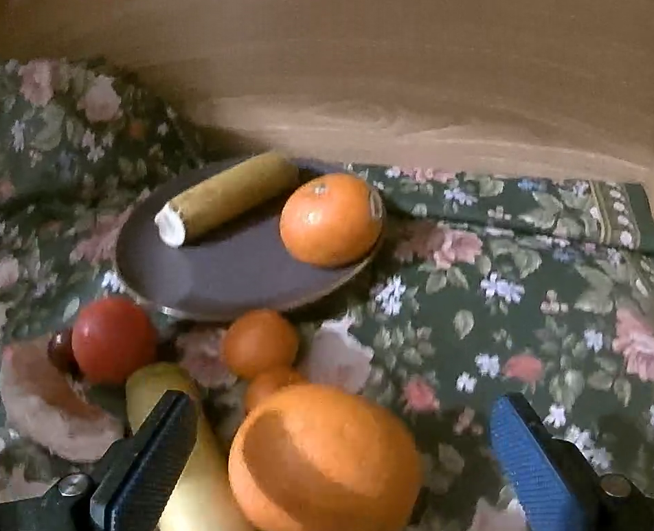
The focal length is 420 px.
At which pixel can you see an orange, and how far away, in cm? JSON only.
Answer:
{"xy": [329, 219], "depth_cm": 23.7}

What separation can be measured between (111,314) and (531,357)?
0.738 ft

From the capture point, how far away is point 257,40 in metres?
0.344

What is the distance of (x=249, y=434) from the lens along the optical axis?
0.126 metres

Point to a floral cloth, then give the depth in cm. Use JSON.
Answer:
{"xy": [526, 329], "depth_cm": 22.7}

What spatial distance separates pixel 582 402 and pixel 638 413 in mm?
37

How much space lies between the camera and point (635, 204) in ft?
0.974

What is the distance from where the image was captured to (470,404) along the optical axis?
0.191 meters

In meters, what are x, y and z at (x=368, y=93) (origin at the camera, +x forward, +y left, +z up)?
(0.354, -0.036, 0.153)

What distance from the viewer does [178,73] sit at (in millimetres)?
381

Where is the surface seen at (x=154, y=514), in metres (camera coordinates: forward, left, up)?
(0.074, 0.037, -0.052)

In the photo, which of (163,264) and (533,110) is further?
(533,110)

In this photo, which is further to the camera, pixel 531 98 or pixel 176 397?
pixel 531 98

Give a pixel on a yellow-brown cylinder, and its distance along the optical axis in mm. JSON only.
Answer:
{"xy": [231, 197], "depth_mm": 293}

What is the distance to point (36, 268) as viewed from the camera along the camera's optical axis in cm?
29.9

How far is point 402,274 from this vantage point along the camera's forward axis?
26.6cm

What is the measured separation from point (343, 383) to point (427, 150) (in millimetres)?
247

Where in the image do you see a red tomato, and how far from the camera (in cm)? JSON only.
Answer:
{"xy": [112, 339], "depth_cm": 19.0}

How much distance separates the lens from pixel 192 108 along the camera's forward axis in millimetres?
403

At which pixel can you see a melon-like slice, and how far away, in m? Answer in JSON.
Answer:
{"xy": [52, 404], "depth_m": 0.175}

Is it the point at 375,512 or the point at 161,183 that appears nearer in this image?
the point at 375,512

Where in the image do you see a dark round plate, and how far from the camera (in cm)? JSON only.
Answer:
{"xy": [216, 273], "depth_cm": 27.2}

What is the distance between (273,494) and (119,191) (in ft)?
1.115
